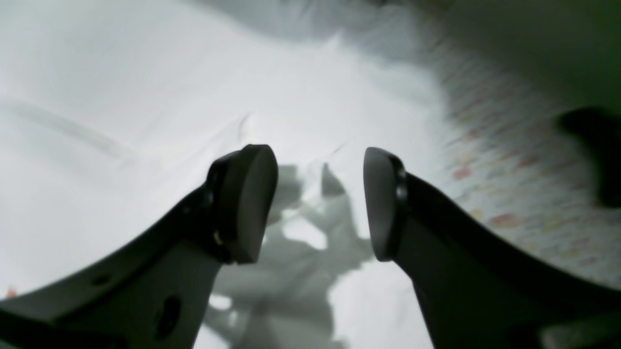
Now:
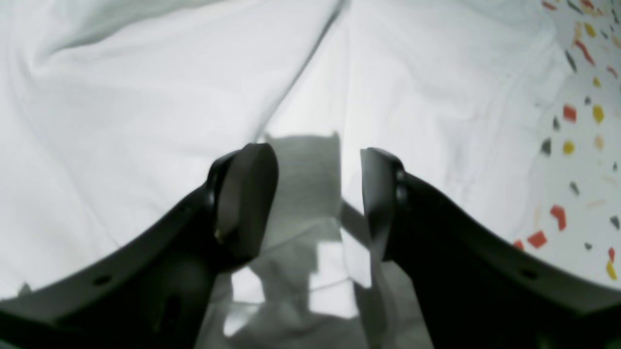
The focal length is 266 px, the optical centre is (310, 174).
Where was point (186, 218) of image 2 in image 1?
on the gripper
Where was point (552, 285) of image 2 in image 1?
on the gripper
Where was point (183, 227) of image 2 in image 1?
on the gripper
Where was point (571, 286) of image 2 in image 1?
on the gripper
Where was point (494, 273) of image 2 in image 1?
on the gripper
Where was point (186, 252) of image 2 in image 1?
on the gripper
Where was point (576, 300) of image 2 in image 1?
on the gripper
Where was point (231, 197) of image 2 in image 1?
on the gripper
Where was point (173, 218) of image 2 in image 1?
on the gripper
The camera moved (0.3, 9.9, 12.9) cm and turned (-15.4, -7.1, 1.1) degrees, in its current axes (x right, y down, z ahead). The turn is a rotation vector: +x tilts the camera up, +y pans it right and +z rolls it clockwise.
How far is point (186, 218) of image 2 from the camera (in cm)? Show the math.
In image 1: it moves with the camera, so can't triangulate
Depth ≈ 7.3 cm
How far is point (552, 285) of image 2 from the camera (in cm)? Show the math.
In image 1: it moves with the camera, so can't triangulate
Depth ≈ 4.8 cm
